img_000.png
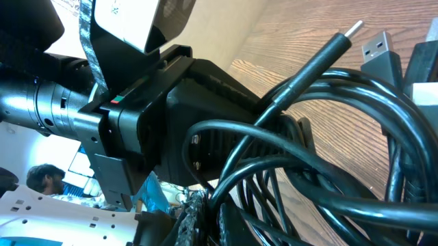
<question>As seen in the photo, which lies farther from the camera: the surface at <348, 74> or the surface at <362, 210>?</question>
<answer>the surface at <348, 74></answer>
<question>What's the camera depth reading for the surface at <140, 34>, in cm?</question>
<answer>8.3 cm</answer>
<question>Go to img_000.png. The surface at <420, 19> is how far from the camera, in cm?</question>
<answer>29.6 cm</answer>
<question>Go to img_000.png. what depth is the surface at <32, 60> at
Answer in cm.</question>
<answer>12.0 cm</answer>
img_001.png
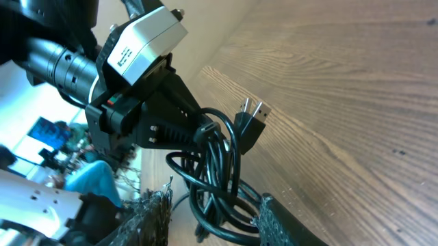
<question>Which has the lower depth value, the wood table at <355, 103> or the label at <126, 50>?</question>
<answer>the label</answer>
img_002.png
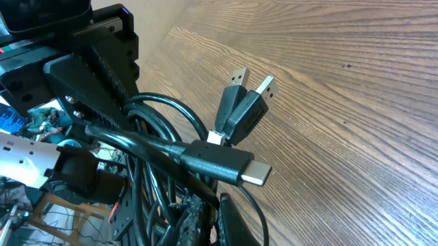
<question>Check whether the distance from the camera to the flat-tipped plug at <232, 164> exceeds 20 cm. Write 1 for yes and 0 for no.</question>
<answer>0</answer>
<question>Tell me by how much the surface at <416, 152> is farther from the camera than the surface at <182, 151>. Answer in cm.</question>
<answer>8.6 cm</answer>
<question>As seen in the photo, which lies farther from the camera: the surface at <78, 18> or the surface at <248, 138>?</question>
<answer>the surface at <248, 138></answer>
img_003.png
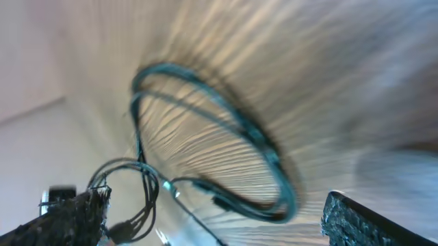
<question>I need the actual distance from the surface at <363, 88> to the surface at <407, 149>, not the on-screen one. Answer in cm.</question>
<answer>2.9 cm</answer>
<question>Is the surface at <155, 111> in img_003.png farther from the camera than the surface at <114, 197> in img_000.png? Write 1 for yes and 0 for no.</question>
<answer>1</answer>
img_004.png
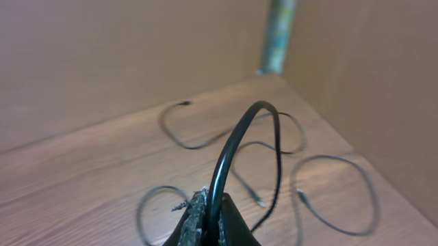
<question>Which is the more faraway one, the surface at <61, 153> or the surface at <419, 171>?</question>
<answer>the surface at <61, 153></answer>
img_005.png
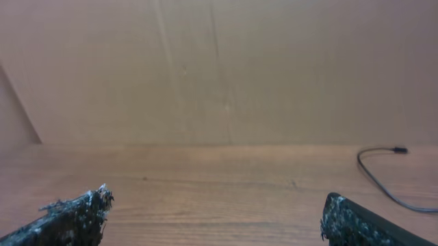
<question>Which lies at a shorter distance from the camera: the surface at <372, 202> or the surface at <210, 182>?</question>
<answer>the surface at <372, 202></answer>
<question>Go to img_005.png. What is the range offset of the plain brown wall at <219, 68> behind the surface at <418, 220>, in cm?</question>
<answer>22.5 cm</answer>
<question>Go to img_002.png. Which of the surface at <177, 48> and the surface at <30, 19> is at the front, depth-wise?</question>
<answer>the surface at <30, 19></answer>
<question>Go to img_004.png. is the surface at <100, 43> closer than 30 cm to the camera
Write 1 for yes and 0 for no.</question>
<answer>0</answer>
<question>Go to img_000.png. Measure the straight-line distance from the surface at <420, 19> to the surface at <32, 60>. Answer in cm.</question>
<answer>42.6 cm</answer>
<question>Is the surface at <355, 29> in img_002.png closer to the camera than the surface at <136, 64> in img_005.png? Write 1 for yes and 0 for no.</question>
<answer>1</answer>
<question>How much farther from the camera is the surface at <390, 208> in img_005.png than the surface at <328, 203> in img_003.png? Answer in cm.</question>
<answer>26.8 cm</answer>
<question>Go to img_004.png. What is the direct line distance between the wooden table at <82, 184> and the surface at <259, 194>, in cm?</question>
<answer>41.4 cm</answer>
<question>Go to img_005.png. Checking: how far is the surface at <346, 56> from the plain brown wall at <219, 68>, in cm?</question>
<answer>28.4 cm</answer>
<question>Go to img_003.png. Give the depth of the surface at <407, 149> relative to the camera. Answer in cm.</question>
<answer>8.5 cm</answer>
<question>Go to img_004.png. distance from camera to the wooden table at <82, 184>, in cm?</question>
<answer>52.2 cm</answer>
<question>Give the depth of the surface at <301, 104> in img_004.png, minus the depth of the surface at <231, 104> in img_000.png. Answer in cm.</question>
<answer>56.4 cm</answer>
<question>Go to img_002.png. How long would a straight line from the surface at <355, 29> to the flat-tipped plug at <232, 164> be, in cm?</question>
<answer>30.4 cm</answer>
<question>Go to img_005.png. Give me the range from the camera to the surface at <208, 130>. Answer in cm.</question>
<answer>64.3 cm</answer>
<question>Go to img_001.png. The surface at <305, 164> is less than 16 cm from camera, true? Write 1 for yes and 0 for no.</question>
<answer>0</answer>
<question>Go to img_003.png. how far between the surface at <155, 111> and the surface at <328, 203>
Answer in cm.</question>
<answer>20.4 cm</answer>
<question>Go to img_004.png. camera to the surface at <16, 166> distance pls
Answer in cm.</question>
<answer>55.9 cm</answer>
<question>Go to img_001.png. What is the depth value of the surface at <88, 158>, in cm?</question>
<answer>288.1 cm</answer>
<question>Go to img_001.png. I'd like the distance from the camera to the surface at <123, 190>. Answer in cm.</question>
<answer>267.5 cm</answer>
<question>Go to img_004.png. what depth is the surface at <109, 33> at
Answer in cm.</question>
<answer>49.9 cm</answer>
